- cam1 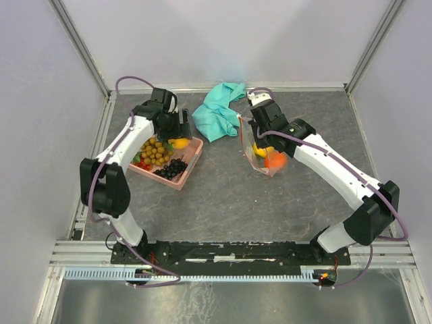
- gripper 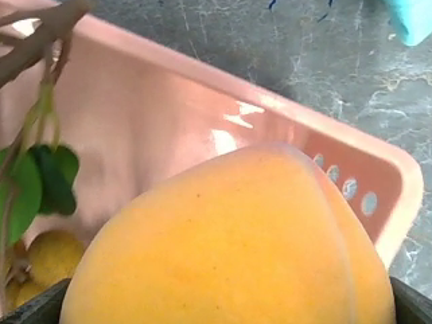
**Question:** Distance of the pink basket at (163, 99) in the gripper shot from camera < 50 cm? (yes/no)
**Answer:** Yes.

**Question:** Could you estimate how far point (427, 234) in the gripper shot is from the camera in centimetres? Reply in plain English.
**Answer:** The z-distance from the camera to point (427, 234) in the gripper shot is 28.8 cm.

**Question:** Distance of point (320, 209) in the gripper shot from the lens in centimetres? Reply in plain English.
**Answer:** Point (320, 209) in the gripper shot appears at a camera distance of 10.7 cm.

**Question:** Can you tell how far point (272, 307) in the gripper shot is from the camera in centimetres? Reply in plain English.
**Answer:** Measured from the camera, point (272, 307) in the gripper shot is 9.5 cm away.

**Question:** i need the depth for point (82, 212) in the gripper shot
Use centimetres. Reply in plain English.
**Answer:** Along the camera's viewing axis, point (82, 212) in the gripper shot is 24.2 cm out.

